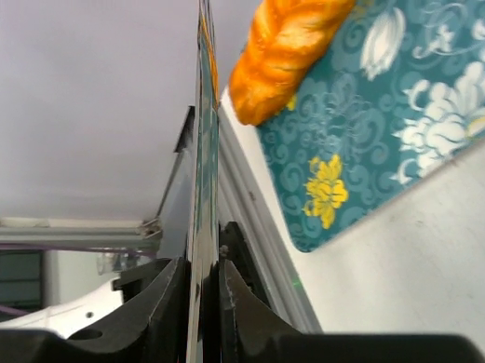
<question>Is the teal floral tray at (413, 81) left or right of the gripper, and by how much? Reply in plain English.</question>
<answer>To be in line with the teal floral tray, the fingertips should slide 141 mm right.</answer>
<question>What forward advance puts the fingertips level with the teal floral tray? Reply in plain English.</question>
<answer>Ignoring sideways offset, the teal floral tray is ahead of the fingertips along the gripper's axis by 156 mm.</answer>
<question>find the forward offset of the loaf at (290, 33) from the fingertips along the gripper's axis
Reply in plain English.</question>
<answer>Along where the gripper points, the separation between its tips and the loaf is 254 mm.</answer>
